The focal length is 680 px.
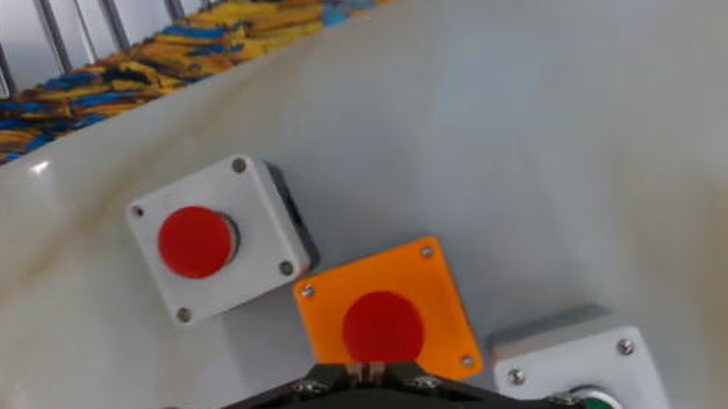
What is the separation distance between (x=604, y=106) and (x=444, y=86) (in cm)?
9.3

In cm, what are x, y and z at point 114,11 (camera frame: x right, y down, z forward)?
(-15.8, -12.2, 43.4)

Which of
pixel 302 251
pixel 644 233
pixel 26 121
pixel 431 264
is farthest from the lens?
pixel 26 121

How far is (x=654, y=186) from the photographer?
0.392 m

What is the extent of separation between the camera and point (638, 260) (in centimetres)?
39.3

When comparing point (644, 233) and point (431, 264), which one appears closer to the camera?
point (431, 264)

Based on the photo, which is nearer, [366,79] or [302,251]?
[302,251]

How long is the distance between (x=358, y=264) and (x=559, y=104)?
0.157 m

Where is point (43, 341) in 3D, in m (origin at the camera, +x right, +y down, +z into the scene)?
(-0.203, 0.087, 0.436)

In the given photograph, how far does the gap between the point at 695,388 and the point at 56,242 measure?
394 mm

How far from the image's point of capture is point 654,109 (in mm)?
393

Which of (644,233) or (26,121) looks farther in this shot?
(26,121)

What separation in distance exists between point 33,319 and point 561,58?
36.3cm

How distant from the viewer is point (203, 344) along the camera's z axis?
0.424 metres

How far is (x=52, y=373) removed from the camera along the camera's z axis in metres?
0.436

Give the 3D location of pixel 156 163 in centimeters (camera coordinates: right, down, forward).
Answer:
(-13.0, -2.5, 42.8)

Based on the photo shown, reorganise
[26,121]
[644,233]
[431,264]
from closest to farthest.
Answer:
[431,264], [644,233], [26,121]

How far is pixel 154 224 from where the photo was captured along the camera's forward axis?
354mm

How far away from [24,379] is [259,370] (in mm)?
152

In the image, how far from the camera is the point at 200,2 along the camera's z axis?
42.7 cm

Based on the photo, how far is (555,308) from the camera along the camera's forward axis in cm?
39.9

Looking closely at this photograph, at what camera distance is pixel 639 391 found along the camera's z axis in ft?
1.055

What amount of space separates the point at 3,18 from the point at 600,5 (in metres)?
0.373
